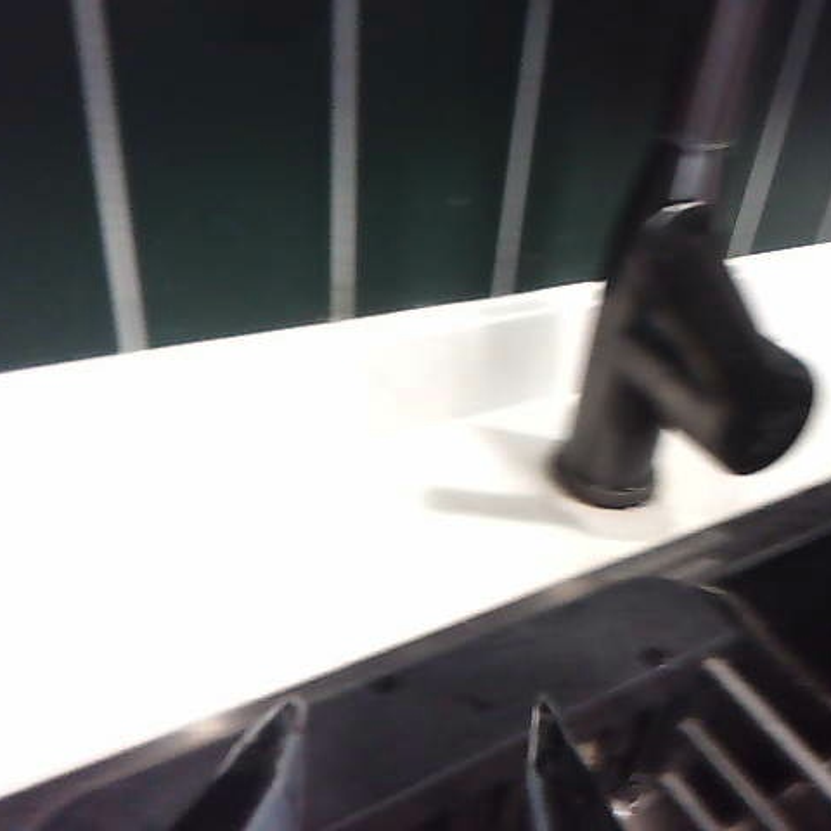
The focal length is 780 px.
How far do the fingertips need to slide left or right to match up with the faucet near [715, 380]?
right 2.9 in

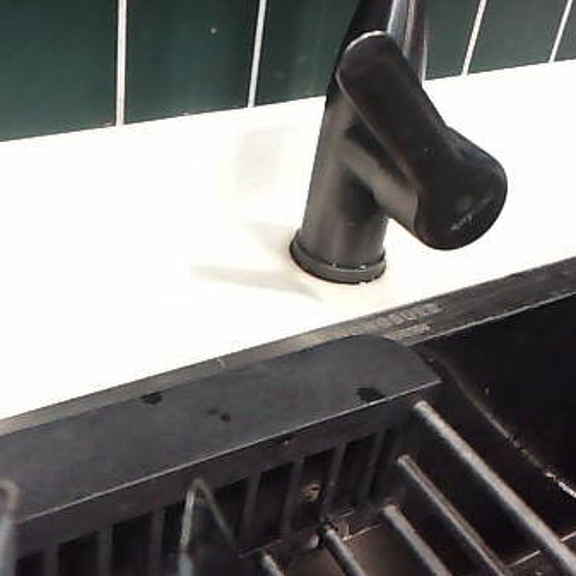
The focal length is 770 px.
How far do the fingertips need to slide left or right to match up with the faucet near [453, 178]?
right 4.4 in

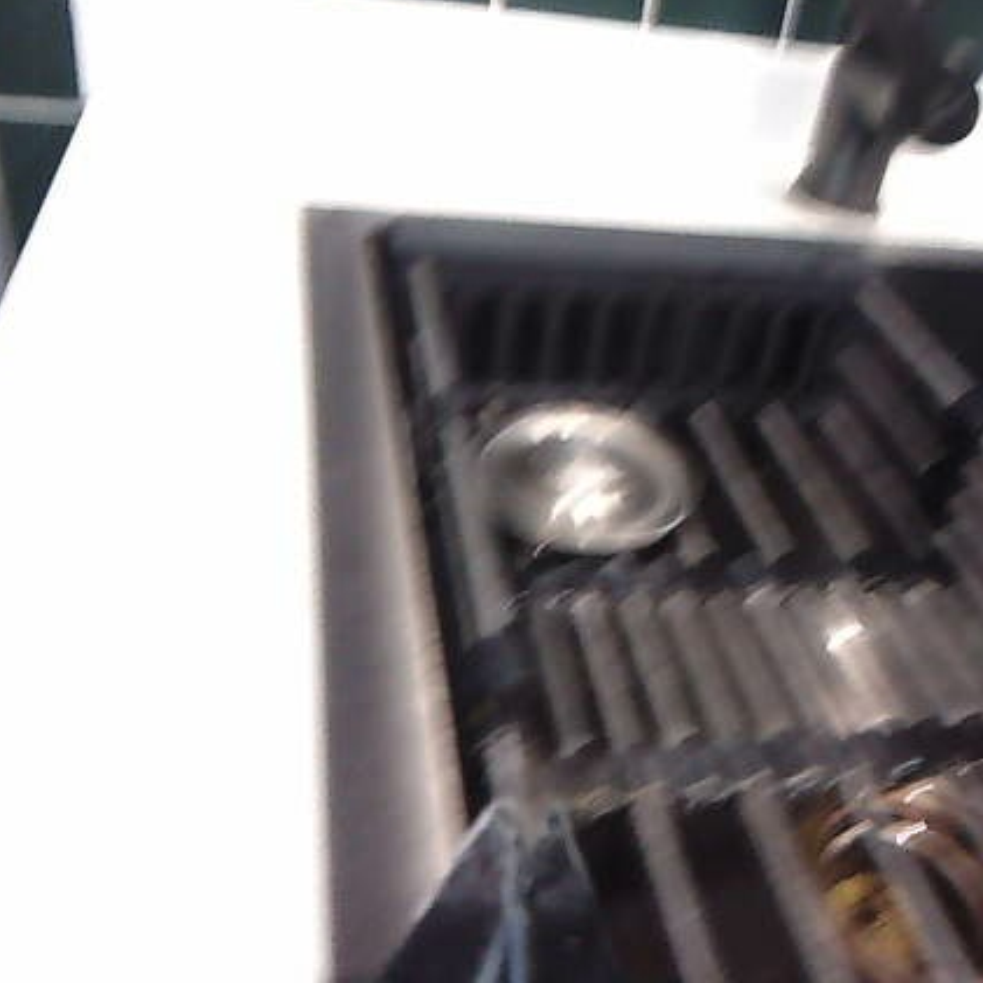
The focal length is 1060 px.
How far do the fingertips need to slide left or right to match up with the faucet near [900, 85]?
right 4.5 in

